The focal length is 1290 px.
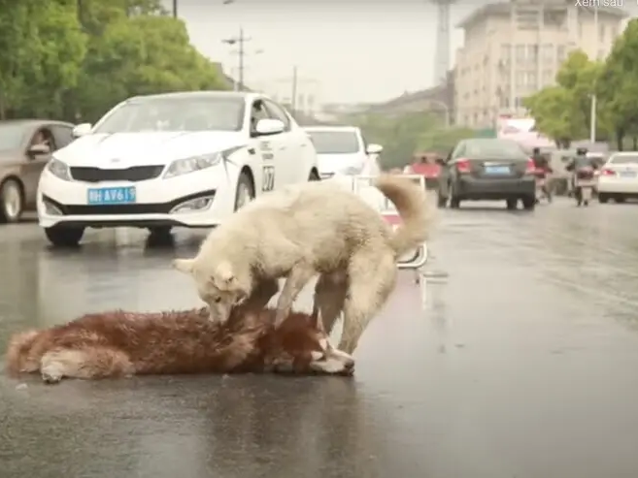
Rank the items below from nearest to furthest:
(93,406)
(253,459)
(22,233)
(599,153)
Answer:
(253,459) < (93,406) < (22,233) < (599,153)

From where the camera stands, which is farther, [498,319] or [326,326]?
[498,319]

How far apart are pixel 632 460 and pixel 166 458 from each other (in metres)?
1.56

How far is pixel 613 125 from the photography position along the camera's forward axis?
63.3 metres

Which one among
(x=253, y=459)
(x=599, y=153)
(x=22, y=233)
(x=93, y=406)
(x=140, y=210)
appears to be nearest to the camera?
(x=253, y=459)

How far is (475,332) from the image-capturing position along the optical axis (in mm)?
7329

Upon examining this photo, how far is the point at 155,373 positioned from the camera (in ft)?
19.0

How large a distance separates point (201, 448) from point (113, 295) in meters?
4.54

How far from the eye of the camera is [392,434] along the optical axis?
4.67m

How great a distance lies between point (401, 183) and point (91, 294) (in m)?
3.36

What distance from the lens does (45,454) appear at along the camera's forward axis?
4.34 meters

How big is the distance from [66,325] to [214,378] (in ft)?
2.49

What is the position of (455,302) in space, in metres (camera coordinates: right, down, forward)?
(0.93, 0.43, 8.74)

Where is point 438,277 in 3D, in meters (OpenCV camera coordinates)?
(0.97, 0.31, 10.44)

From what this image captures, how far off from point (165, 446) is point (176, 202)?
8.09 m

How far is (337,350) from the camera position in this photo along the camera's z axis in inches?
233

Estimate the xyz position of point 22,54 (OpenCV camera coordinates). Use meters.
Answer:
(-6.01, -3.74, 25.97)

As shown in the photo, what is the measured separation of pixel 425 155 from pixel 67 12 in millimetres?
15484

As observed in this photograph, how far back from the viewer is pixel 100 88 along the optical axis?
43.1 metres

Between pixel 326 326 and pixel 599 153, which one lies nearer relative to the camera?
pixel 326 326

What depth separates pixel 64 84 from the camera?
33427 mm

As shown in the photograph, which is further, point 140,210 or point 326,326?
point 140,210

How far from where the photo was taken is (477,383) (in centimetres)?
570
